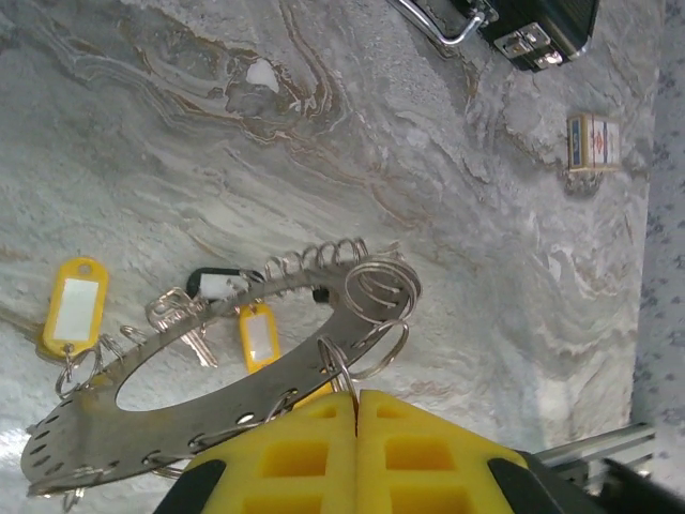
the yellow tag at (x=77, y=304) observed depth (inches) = 8.1
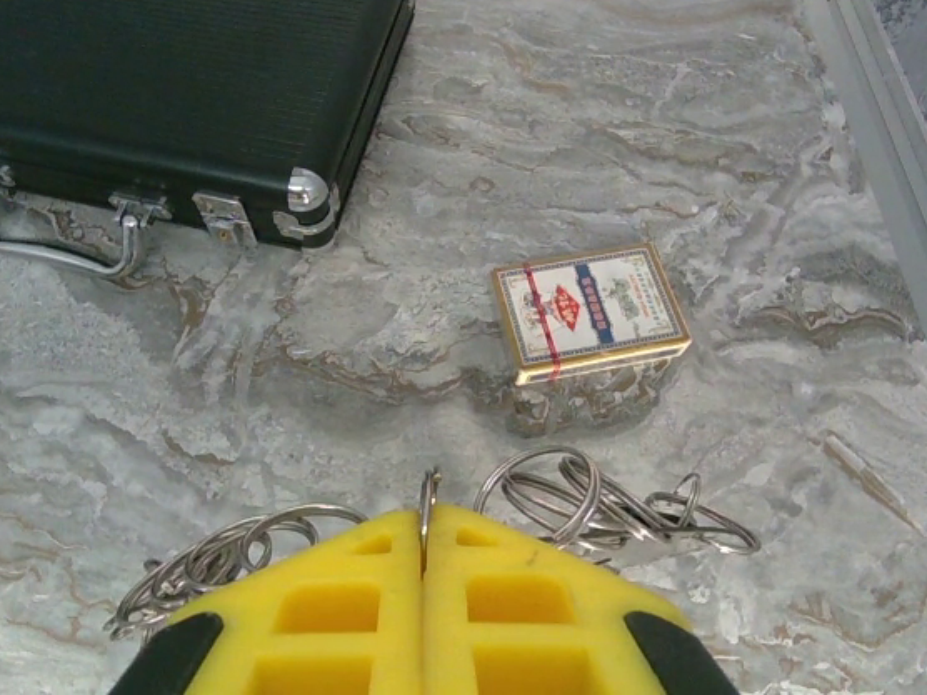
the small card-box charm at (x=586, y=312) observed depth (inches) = 12.9
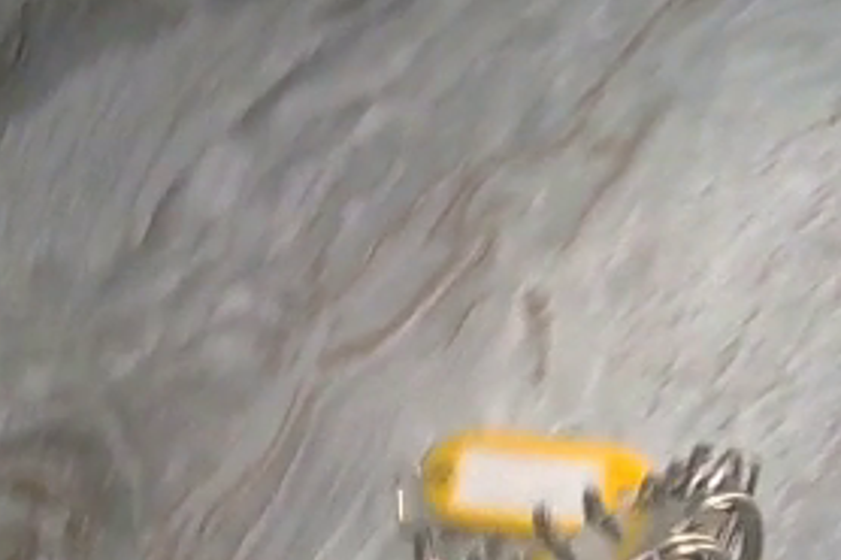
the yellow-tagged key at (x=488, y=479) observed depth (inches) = 10.0
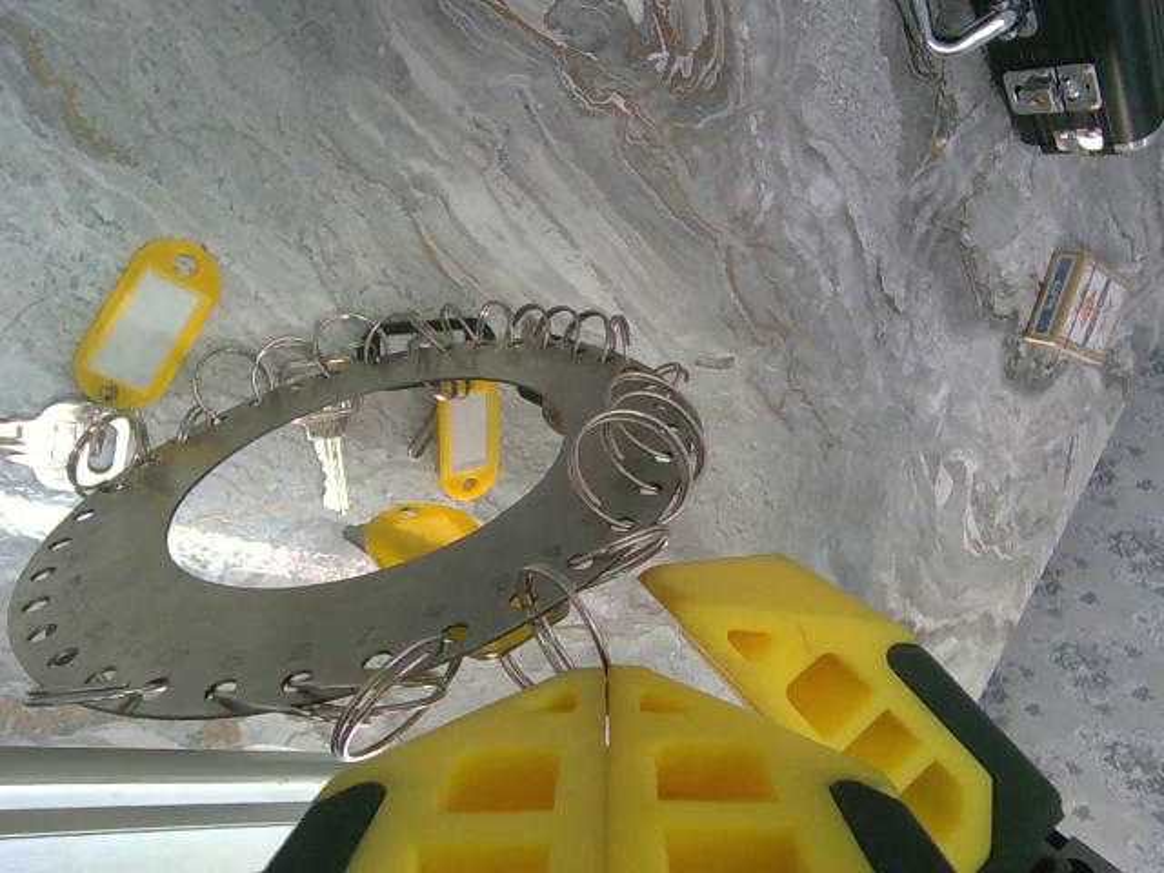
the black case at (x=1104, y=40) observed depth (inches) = 12.1
